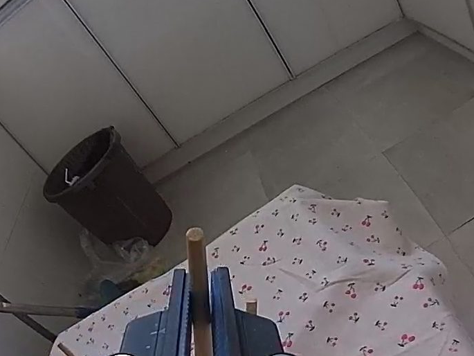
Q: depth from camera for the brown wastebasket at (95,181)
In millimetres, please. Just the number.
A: 1007
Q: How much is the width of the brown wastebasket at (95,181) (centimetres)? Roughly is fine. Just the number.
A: 21
